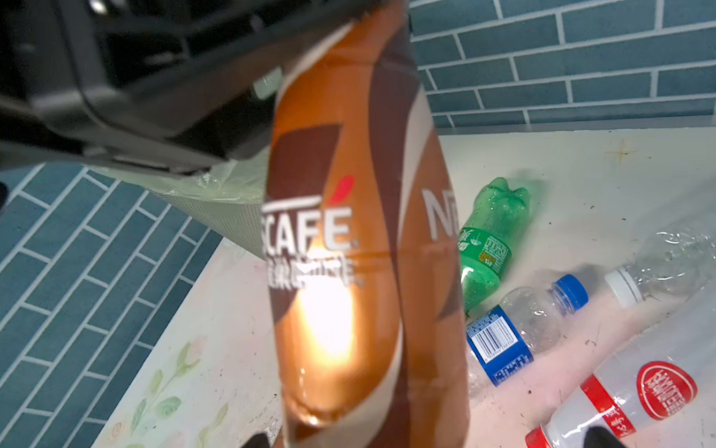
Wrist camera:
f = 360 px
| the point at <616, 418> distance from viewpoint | 0.227 meters |
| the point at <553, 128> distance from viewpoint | 0.452 meters |
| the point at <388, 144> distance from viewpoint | 0.091 meters |
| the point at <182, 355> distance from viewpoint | 0.630 meters |
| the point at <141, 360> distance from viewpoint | 0.734 meters |
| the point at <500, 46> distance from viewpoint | 0.430 meters |
